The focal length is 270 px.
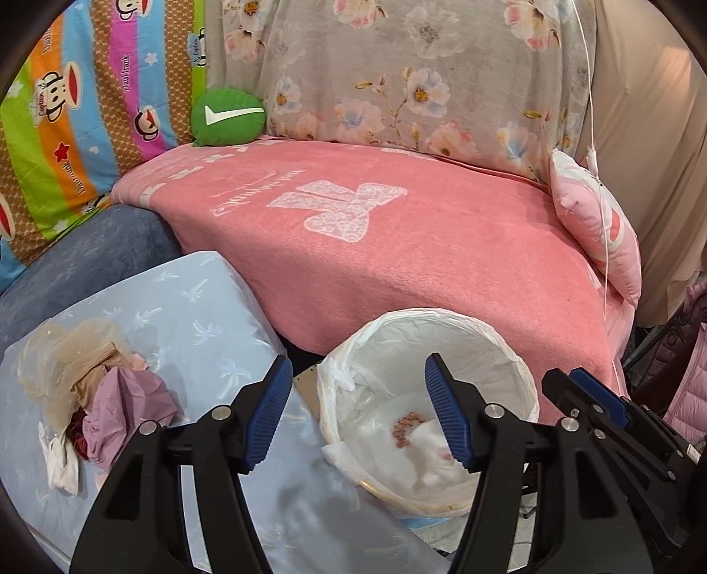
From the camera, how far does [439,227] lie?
475mm

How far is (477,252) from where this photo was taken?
1.384 ft

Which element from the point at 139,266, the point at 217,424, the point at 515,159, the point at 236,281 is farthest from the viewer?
the point at 515,159

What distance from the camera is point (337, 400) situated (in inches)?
9.78

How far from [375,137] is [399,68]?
0.288 meters

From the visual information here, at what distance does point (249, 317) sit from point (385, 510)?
0.284 metres

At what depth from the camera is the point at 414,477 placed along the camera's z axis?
1.018 feet

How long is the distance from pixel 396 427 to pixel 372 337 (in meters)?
0.164

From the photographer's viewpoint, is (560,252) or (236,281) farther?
(560,252)

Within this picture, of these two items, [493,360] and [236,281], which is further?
[236,281]

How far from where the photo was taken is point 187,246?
58.6 centimetres

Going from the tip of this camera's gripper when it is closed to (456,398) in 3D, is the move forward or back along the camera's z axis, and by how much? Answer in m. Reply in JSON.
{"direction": "back", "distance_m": 0.047}

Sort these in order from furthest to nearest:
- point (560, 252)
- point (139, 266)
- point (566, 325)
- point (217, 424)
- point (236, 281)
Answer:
point (139, 266) → point (560, 252) → point (236, 281) → point (566, 325) → point (217, 424)

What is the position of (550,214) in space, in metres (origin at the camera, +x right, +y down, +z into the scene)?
(0.513, -0.200, 0.581)

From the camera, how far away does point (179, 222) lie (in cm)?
54.0

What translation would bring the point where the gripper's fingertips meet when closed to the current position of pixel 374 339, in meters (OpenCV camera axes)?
(0.019, 0.029, 0.204)

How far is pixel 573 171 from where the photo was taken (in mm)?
490

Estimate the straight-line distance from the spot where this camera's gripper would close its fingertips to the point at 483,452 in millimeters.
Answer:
78

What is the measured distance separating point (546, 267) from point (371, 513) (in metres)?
0.463

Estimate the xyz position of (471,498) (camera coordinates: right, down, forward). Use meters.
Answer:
(0.099, 0.186, 0.172)

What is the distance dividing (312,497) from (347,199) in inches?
19.70

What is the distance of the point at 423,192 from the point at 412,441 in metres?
0.513

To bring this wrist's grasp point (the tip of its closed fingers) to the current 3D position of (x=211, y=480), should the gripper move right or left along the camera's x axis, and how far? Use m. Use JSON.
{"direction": "left", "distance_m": 0.037}

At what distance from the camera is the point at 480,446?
0.064 meters

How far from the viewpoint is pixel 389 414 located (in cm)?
39.0

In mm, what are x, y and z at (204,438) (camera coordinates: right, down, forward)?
(-45, 44, 61)

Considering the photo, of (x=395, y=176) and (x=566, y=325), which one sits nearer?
(x=566, y=325)
